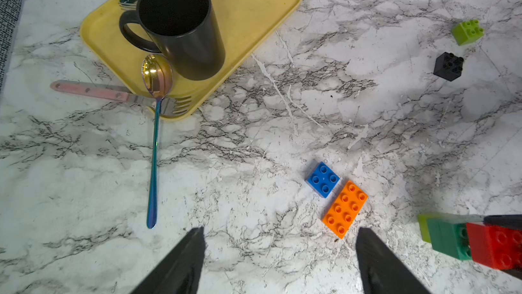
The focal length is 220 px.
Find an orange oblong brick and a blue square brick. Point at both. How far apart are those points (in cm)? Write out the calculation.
Orange oblong brick: pixel (345, 209), depth ≈ 27.5 cm
Blue square brick: pixel (323, 179), depth ≈ 27.4 cm
Offset across the image ≈ 4.5 cm
Depth offset = 27.5 − 27.4 = 0.1 cm
Straight-line distance = √(offset across the image² + depth offset²) = √(4.5² + 0.1²) = 4.5 cm
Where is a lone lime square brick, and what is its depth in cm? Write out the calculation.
Position in the image: (468, 31)
Edges: (463, 22), (473, 42)
Span in pixels = √((473 − 463)² + (42 − 22)²) = 22 px
True span ≈ 3.6 cm
Depth = focal length × true span ÷ span in pixels = 220 × 3.6 ÷ 22 = 36.0 cm
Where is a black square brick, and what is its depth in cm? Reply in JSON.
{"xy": [449, 66], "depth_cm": 33.0}
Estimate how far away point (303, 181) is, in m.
0.29
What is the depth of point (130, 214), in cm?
26.5
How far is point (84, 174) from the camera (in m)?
0.27
